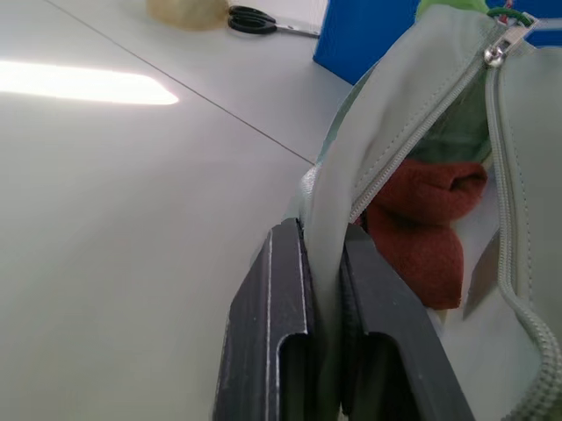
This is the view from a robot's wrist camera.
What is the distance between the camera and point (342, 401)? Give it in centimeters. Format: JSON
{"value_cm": 6.4}

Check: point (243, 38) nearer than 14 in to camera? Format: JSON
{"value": false}

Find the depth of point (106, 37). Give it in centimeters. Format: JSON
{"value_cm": 39.1}

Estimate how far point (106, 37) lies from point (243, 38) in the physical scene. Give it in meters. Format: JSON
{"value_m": 0.165}

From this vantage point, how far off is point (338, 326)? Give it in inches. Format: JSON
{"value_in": 2.6}

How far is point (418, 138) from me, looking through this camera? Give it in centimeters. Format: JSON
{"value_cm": 9.3}

